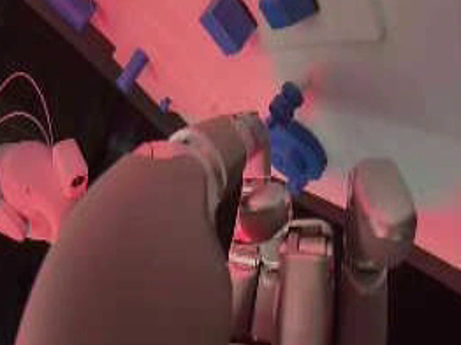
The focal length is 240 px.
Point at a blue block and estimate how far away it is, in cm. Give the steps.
Location: (226, 18)
Edges: (212, 0), (246, 43)
Size in pixels = √((246 - 212)² + (43 - 0)²) = 55 px
Real size ≈ 2.2 cm
Distance from the camera = focal length × real size / size in pixels = 240 × 2.2 / 55 = 9.6 cm
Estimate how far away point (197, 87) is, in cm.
22.2
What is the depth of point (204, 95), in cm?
22.9
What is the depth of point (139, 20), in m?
0.185
